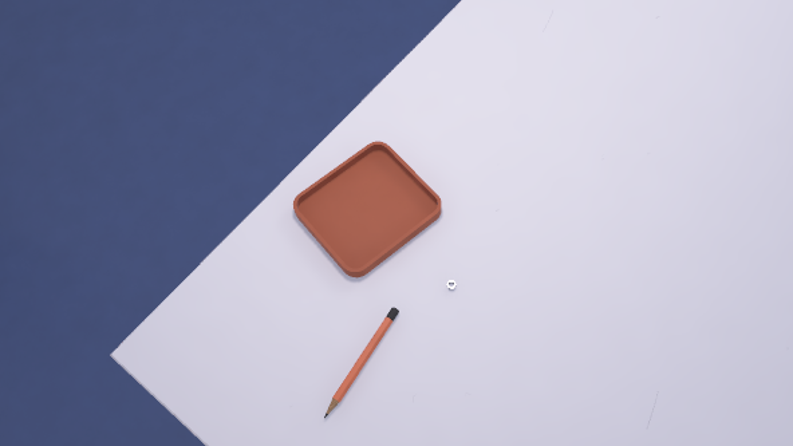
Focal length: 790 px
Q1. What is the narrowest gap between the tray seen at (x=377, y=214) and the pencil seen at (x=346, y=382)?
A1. approximately 5.4cm

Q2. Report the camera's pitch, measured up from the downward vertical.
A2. approximately 27 degrees

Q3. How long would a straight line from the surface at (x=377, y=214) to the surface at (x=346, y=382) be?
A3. approximately 21.0cm

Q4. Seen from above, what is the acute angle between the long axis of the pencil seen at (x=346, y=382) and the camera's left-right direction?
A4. approximately 58 degrees

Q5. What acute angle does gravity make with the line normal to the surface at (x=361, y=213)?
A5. approximately 0 degrees

